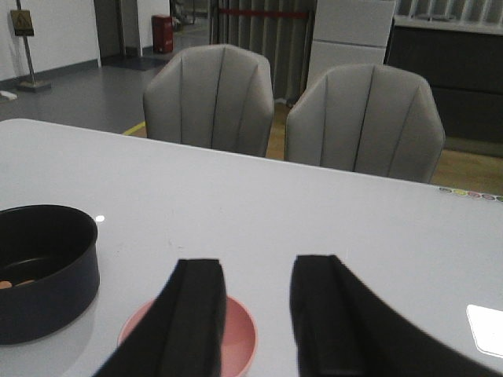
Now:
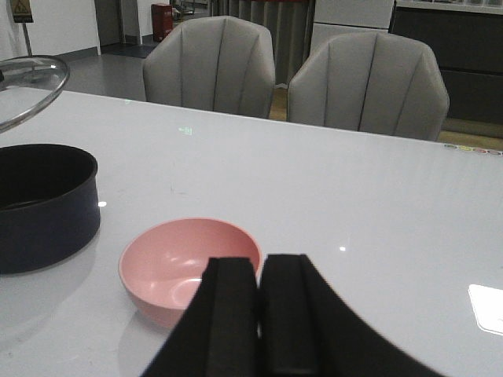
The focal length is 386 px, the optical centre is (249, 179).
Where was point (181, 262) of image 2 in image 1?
hidden
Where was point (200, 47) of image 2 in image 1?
[200, 75]
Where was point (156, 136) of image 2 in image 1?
[155, 178]
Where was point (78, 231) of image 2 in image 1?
[77, 300]
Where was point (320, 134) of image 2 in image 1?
[317, 175]
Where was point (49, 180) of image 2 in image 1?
[49, 238]
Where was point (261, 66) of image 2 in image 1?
[259, 96]
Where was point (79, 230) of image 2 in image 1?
[78, 299]
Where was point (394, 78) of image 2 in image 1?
[390, 110]
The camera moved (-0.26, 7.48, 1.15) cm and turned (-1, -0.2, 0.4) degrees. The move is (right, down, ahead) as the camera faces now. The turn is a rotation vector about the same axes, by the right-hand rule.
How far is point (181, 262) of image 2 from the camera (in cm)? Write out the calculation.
Match in image 1: hidden, so can't triangulate
Estimated depth ≈ 42.0 cm
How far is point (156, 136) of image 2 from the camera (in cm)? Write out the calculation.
Match in image 1: (155, 178)
Lens distortion: small
With the camera's turn undone = (155, 178) rotated by (1, 0.2, -0.4) degrees = (156, 172)
Disparity in y = 172 − 136 = 36 px
Pixels from centre = 172 − 179 = -7 px
Depth = (focal length × move down − pixels from centre × move ahead) / disparity = (386 × 7.48 − (-7) × 1.15) / 36 = (2887.28 − (-8.05)) / 36 = 2895.33 / 36 = 80.4 cm
